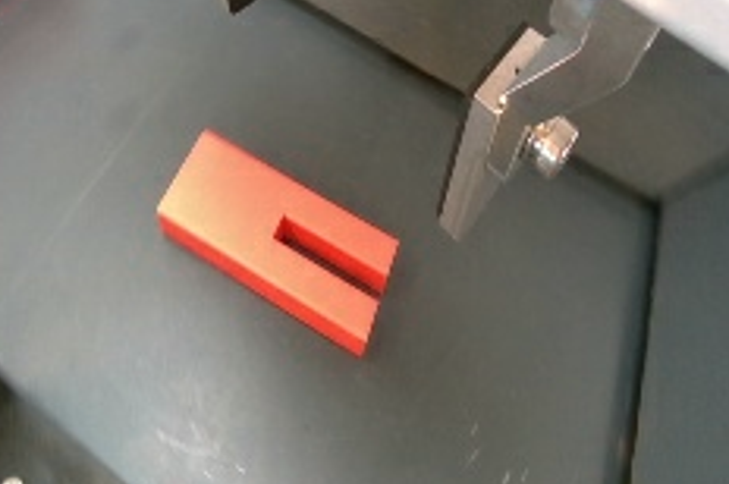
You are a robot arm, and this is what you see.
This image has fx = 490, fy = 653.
If you measured the block at (318, 265) with a tape, what would you get along its longest side, in centimeters? Round it. Answer: 10
How far is the block at (318, 265) from where the picture was taken, in centimeters? Round it. Answer: 22
